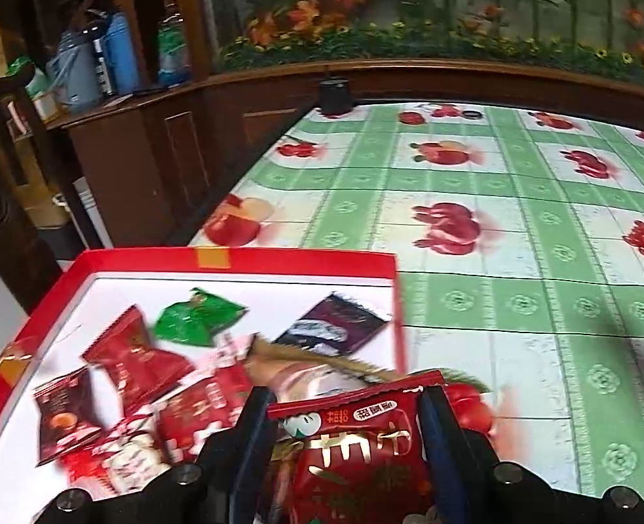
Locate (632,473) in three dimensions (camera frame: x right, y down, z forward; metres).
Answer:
(0.166, 0.110, 0.146)

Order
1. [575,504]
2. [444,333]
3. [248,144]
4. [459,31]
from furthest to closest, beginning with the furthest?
[248,144]
[459,31]
[444,333]
[575,504]

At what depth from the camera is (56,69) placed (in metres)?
1.265

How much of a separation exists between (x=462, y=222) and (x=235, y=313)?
0.717ft

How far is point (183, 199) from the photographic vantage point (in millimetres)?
1551

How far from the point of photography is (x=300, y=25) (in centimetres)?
123.5

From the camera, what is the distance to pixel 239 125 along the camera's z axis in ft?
4.748

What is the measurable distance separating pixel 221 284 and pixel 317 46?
1.246m

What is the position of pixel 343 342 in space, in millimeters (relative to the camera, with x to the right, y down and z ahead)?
(12, 46, 230)

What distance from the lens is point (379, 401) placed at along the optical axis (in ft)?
0.383

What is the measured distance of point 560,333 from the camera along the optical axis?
0.236 meters

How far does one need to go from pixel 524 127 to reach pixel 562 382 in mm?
502

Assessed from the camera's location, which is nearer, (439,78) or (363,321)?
(363,321)

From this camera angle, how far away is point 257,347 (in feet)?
0.585

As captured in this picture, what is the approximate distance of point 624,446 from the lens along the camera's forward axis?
160 millimetres

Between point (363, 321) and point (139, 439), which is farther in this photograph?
point (363, 321)

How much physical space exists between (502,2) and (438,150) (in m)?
1.056

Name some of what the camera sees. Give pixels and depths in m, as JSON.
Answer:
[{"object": "red tray", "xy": [234, 262], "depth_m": 0.297}]
